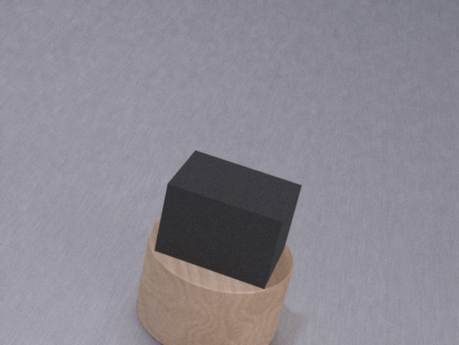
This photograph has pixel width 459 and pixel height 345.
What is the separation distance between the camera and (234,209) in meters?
0.289

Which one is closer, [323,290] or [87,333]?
[87,333]

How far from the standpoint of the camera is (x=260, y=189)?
0.302m

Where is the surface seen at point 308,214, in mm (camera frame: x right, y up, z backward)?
(35, -19, -408)

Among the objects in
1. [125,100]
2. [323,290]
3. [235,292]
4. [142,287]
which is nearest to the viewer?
[235,292]

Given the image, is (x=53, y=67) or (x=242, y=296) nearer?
(x=242, y=296)

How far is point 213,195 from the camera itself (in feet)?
0.956

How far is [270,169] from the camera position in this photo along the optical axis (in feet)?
1.439

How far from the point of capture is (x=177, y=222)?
11.70 inches

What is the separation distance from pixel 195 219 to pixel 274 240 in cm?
2.7

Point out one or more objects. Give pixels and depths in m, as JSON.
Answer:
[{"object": "block", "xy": [226, 218], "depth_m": 0.291}]

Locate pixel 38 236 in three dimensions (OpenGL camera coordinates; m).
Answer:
(-0.074, -0.025, -0.350)

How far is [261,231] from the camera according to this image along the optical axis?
28.9 cm

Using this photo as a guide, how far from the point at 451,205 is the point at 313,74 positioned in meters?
0.152

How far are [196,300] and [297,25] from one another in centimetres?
37.9

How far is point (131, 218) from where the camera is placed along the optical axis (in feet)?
1.231

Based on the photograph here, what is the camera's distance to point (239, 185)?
301 millimetres
